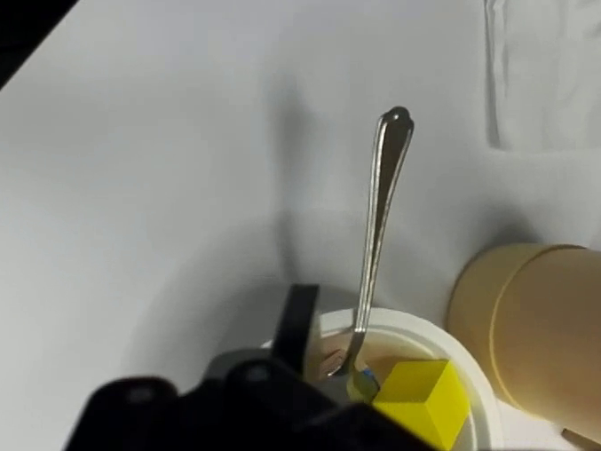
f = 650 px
The direct distance between the folded white paper napkin at pixel (568, 59) and the white tabletop at pixel (63, 180) works out to 28.6 cm.
Straight-line distance, the slim silver metal spatula at pixel (375, 225) to the spot at (484, 218): 12.1 cm.
Looking through the camera, the white tabletop at pixel (63, 180) is about 30.6 cm away.
The distance from the camera to the folded white paper napkin at pixel (568, 59) is 37.6 cm.
The direct distance between the spot at (88, 338) and the spot at (12, 401) works out to 4.0 cm.
The distance from the camera to the slim silver metal spatula at pixel (375, 225) is 27.5 cm.
The distance from the camera to the spot at (12, 401) is 30.3 cm.
Comparing the spot at (143, 161) with the spot at (484, 218), the nearer to the camera is the spot at (143, 161).
